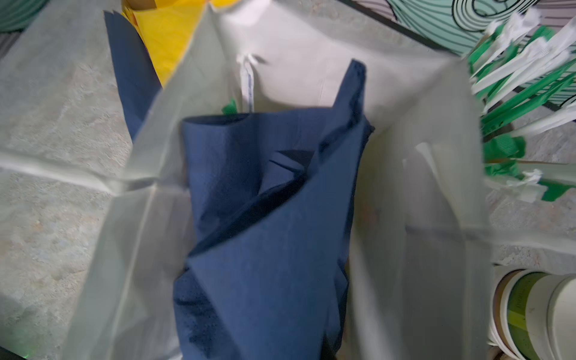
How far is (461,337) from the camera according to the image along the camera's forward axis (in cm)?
6.9

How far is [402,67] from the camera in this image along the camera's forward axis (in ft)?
0.285

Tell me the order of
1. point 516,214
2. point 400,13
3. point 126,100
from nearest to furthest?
point 126,100 < point 516,214 < point 400,13

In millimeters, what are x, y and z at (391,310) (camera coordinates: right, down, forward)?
(48, 63, 102)

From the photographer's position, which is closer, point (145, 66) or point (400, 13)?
point (145, 66)

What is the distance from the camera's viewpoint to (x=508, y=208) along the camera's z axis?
36.7cm

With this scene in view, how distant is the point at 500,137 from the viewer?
5.60 inches

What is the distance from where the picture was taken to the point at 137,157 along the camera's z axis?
70 millimetres

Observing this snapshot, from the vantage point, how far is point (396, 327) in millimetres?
97

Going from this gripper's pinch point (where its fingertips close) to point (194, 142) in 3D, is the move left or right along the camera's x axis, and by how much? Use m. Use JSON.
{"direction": "left", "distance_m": 0.040}

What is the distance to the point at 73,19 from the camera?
34.8 cm

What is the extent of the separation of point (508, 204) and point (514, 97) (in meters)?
0.270

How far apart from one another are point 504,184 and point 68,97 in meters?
0.569

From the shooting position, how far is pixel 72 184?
12.02 inches

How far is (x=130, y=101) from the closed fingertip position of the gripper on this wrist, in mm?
290

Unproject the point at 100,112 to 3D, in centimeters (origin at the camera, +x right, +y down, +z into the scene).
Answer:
(-31.7, -9.9, 32.7)

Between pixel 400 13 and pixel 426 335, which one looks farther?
pixel 400 13

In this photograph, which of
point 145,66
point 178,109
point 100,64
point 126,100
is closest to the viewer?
point 178,109

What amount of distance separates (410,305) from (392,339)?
2.1 centimetres

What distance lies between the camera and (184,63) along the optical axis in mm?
78

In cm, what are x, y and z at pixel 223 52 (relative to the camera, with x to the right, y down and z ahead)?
(-3.4, -5.5, 9.5)

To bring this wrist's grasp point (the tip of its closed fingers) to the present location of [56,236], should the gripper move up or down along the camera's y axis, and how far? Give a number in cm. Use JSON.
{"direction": "down", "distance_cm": 3.0}

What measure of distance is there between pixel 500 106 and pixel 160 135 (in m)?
0.298

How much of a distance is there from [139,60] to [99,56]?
0.150 metres

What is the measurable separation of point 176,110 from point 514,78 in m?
0.281

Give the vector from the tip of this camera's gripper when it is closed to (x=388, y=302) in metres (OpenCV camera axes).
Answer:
(0.049, 0.011, 0.012)
